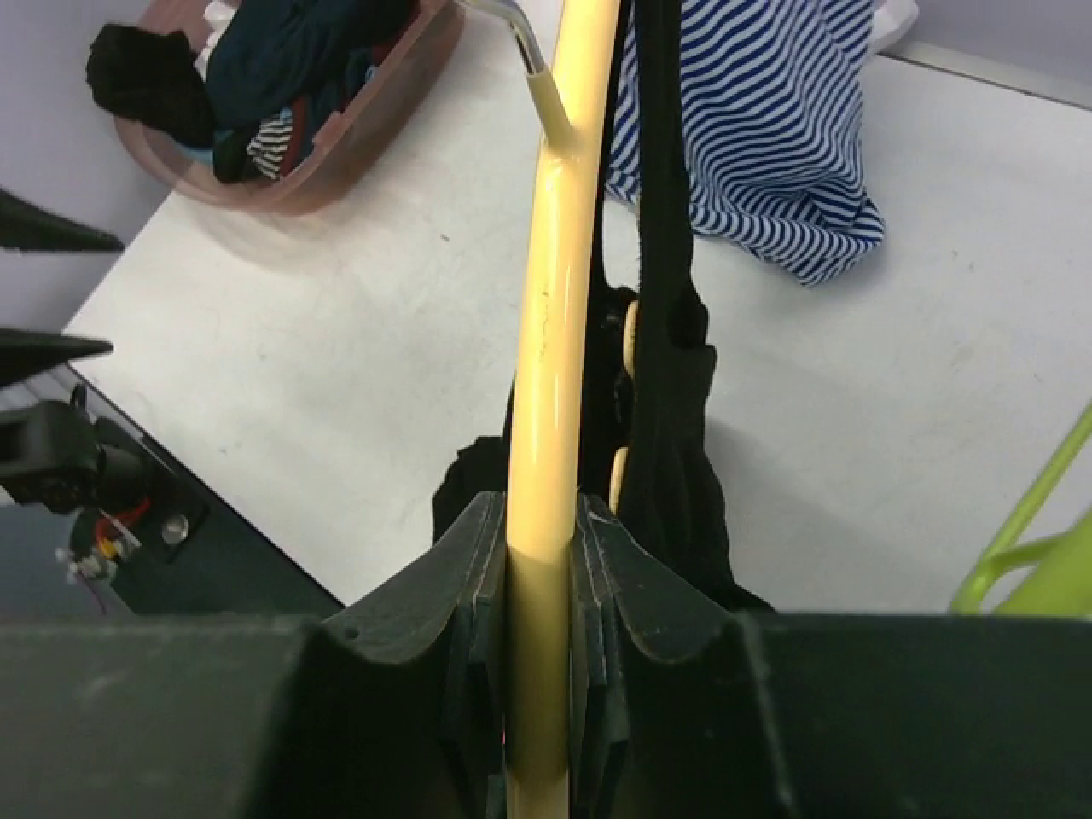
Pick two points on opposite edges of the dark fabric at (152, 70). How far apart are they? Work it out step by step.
Physical size ≈ 9.6 cm
Edges: (147, 125), (156, 35)
Apparent size = sqrt((156 - 147)^2 + (125 - 35)^2) = 90 px
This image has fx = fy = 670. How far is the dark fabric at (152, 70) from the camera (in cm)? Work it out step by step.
Depth = focal length * physical size / apparent size = 670 * 9.6 / 90 = 71.5 cm
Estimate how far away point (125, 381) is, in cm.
76.3
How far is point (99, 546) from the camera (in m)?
0.679
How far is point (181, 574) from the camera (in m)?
0.658
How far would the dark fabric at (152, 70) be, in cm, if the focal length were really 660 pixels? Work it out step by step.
Depth = focal length * physical size / apparent size = 660 * 9.6 / 90 = 70.4 cm
